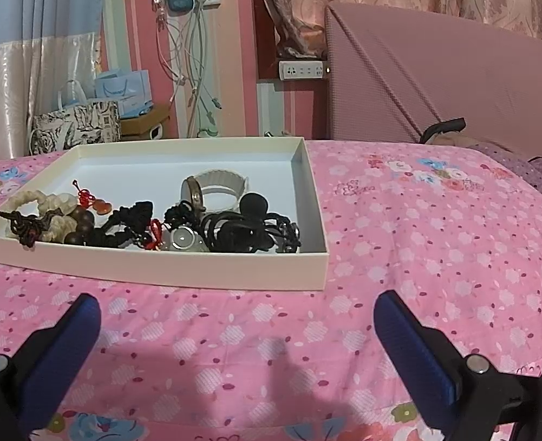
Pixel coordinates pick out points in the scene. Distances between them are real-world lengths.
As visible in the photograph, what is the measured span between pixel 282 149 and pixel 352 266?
0.720ft

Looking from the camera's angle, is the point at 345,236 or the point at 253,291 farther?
the point at 345,236

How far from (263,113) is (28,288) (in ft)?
3.292

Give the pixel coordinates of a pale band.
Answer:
(219,186)

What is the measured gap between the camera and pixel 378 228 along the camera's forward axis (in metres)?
0.291

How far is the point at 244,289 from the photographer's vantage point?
237mm

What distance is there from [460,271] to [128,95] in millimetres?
1041

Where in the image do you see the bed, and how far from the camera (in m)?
(424,229), 0.287 m

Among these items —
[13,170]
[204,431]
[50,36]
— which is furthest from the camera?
[50,36]

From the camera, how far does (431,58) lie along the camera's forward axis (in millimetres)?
910

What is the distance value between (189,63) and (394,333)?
112.3 centimetres

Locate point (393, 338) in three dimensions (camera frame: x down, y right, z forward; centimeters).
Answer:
(3.6, 3.7, 9.1)

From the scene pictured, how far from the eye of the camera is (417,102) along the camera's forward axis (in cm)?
95.5

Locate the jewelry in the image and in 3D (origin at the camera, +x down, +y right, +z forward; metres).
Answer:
(148,218), at (-0.001, -0.110, 0.287)

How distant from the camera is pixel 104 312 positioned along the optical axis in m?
0.210

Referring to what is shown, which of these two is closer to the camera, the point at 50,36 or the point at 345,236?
the point at 345,236

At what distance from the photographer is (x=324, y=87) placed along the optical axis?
1.065 metres

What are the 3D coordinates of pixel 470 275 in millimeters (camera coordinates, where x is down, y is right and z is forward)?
(47, 162, 232)

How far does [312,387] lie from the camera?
0.167 metres

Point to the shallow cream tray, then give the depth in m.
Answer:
(154, 268), 0.228 m

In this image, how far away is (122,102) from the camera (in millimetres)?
867
